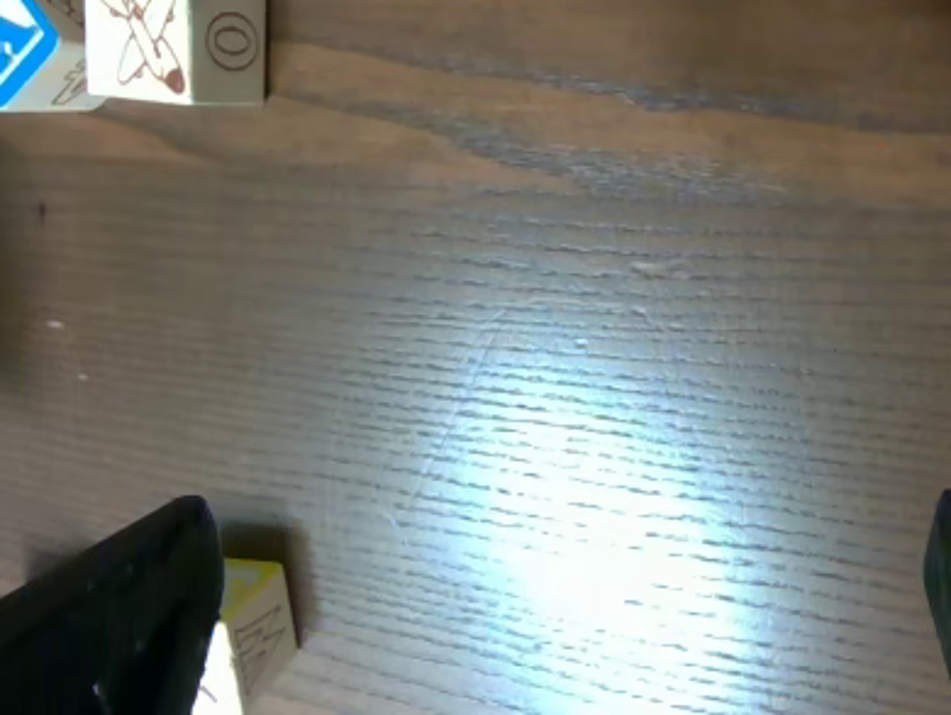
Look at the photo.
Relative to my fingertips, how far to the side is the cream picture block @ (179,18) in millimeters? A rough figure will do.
85 mm left
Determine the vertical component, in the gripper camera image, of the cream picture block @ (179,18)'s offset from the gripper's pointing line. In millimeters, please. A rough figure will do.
50 mm up
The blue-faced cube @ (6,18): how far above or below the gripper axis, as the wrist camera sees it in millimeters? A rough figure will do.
49 mm up
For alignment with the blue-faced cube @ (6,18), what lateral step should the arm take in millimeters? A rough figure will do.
132 mm left
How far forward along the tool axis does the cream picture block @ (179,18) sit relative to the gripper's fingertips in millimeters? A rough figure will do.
110 mm
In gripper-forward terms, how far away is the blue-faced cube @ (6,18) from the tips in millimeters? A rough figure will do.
122 mm
